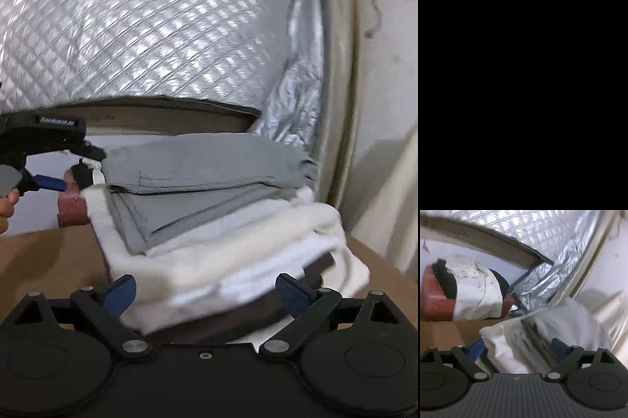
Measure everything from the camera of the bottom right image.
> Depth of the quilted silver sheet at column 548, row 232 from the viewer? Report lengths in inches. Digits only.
23.5
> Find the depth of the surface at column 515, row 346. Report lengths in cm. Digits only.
22.1
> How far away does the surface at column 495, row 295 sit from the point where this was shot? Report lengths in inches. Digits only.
19.8
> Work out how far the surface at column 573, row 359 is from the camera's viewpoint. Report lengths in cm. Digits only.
7.8
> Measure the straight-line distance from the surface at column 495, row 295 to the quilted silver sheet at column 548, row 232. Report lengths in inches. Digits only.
19.3
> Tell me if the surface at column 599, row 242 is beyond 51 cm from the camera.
Yes
